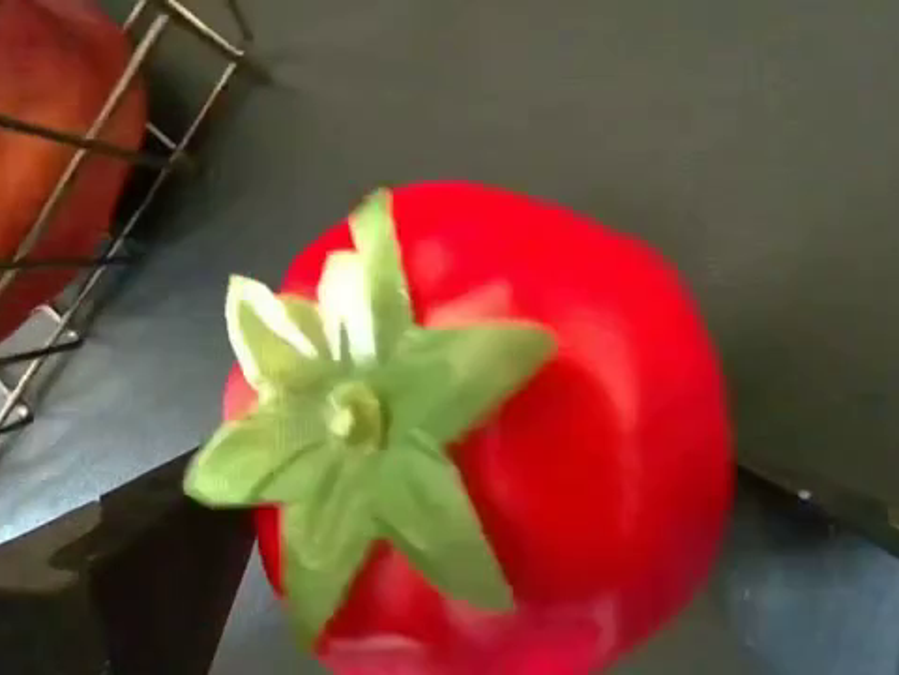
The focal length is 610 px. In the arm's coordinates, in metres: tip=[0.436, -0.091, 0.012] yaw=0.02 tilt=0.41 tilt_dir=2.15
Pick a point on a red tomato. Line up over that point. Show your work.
Red tomato: at (598, 462)
Where the gripper would land: (469, 449)
Error right in the picture ≈ 0.019 m
Error up in the picture ≈ 0.007 m, after correcting for the viewing angle (in raw pixels, the point is below the landing spot)
Picture right, in the arm's axes = (cos(yaw), sin(yaw)) = (cos(0.02), sin(0.02)) = (1.000, 0.020)
Picture up, in the arm's axes = (-sin(yaw), cos(yaw)) = (-0.020, 1.000)
Move = error right * picture right + error up * picture up = 0.019 * (1.000, 0.020) + 0.007 * (-0.020, 1.000) = (0.019, 0.007) m
New position = tip + move = (0.436, -0.091) + (0.019, 0.007) = (0.455, -0.084) m
Distance to move = sqrt(0.019^2 + 0.007^2) = 0.02025 m
Lined up before the move (within 0.02 m)? 0.02025 >= 0.02, so no
